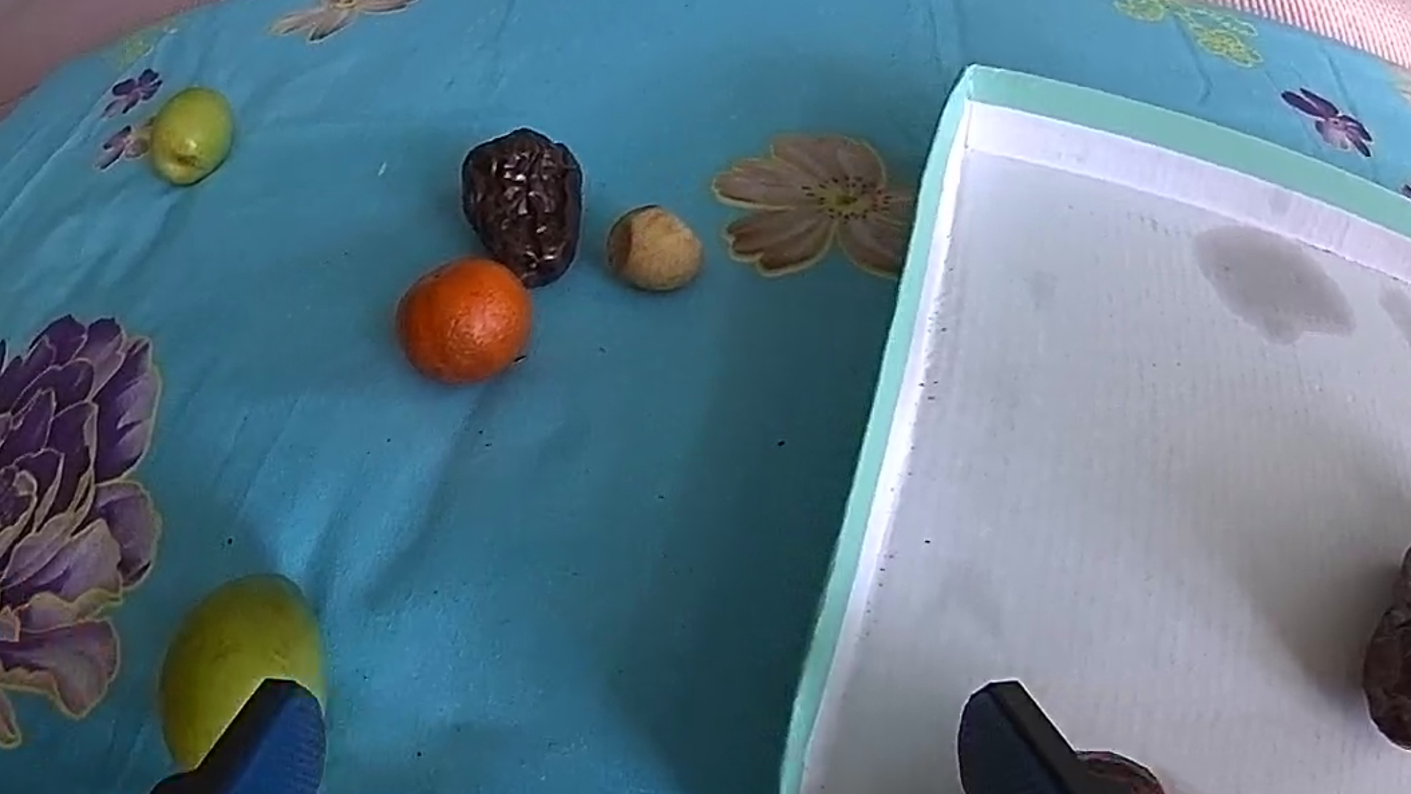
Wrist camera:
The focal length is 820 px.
To centre the orange located at (463, 323) in the shot, which way should the camera pan, right or left? -> Left
Is the orange located at (463, 323) closer to the image's left edge than to its right edge? -> Yes
